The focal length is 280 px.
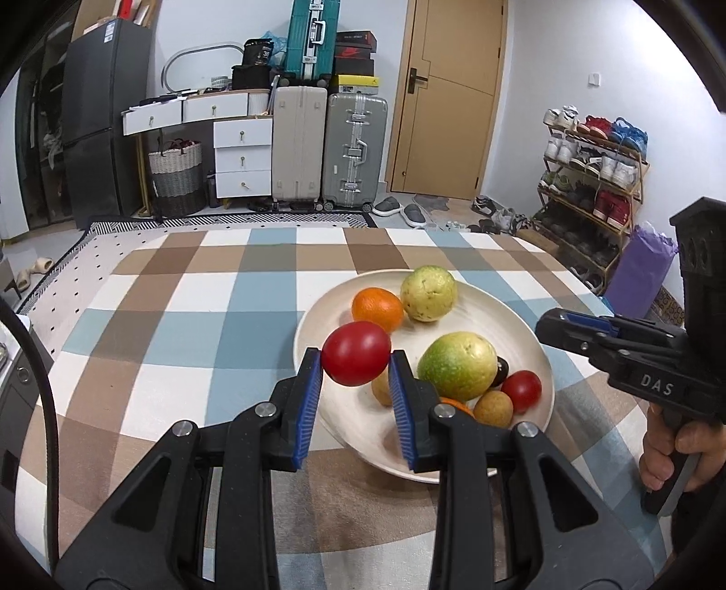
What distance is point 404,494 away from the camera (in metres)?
0.140

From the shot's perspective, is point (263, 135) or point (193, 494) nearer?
point (193, 494)

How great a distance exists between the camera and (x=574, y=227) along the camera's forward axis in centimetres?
139.7

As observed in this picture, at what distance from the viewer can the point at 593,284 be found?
1.247 m

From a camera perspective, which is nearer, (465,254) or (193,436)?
(193,436)

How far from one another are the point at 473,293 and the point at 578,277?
163.1 cm

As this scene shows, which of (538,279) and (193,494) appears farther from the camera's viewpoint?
(538,279)

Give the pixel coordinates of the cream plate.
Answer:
(536, 344)

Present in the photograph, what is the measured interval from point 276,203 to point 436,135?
1533 mm

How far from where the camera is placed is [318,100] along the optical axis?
4.680ft

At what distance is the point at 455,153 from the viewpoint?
2.293m

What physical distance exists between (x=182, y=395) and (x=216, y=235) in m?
0.285

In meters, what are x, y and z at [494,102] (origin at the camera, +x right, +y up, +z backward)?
(1.327, 1.749, -2.004)

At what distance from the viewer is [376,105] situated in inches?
58.46

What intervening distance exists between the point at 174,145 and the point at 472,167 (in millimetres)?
2584

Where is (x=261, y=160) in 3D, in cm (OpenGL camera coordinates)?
(-60.1, 79.3, -158.0)

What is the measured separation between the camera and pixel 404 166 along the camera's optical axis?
90.73 inches

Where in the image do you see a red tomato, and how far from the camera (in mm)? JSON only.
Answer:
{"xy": [356, 353], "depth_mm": 118}

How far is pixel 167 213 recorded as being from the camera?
1.606 metres
